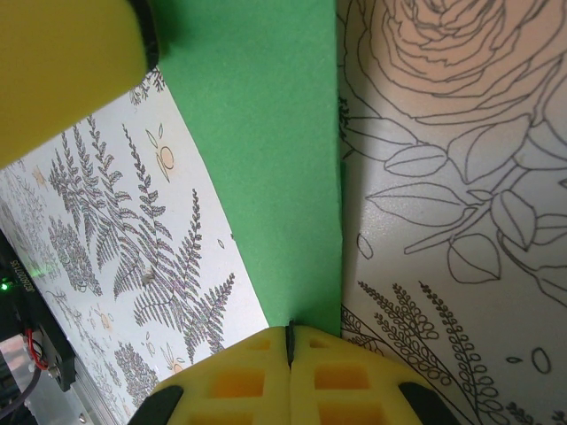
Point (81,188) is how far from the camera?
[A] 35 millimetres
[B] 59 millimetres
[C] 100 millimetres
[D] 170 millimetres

[D] 170 millimetres

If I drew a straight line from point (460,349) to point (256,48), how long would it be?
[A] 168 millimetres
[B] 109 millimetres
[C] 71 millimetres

[C] 71 millimetres

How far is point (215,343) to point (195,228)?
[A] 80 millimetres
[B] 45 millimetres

[B] 45 millimetres

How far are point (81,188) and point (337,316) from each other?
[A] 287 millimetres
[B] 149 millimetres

[B] 149 millimetres

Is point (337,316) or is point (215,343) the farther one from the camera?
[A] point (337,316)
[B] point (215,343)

[B] point (215,343)

